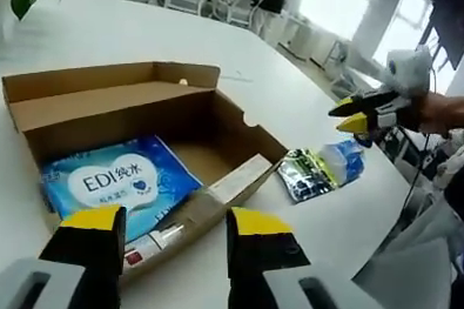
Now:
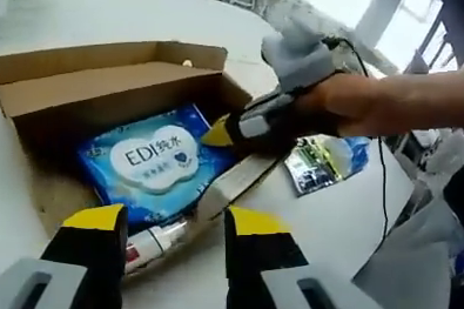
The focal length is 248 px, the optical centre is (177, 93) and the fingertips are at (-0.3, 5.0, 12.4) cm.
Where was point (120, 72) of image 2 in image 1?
[122, 90]
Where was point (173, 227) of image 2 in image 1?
[171, 231]
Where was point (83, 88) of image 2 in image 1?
[89, 105]
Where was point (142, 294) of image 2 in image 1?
[138, 294]
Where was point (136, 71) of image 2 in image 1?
[137, 89]
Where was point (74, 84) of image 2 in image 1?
[80, 101]
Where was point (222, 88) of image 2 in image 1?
[215, 105]
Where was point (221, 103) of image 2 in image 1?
[214, 119]
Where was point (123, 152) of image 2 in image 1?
[123, 165]
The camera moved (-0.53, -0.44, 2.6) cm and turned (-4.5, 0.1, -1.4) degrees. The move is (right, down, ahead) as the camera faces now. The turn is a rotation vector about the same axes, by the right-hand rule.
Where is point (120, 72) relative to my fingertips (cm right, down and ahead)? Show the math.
Match in image 1: (122, 90)
Lens distortion: small
With the camera's turn undone = (122, 90) rotated by (4.5, -0.1, 1.4) degrees = (122, 69)
Parallax in y = 69 - 72 = -3 px, too small to triangulate
Depth by eye ~ 35.2 cm
Right of the camera ~ -8.2 cm
Down from the camera ~ -3.1 cm
From the fingertips = (right, down, depth) - fingertips = (-8.2, -3.1, 35.2) - (-0.3, 5.0, 12.4) = (-7.9, -8.1, 22.8) cm
Is that point where the fingertips would close? no
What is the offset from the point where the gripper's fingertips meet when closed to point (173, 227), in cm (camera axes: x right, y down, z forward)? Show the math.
Match in image 1: (171, 231)
Lens distortion: too large to triangulate
Depth by eye ~ 21.7 cm
Right of the camera ~ -0.4 cm
Down from the camera ~ 13.0 cm
From the fingertips = (right, down, depth) - fingertips = (-0.4, 13.0, 21.7) - (-0.3, 5.0, 12.4) = (-0.1, 8.0, 9.3) cm
Is that point where the fingertips would close? no
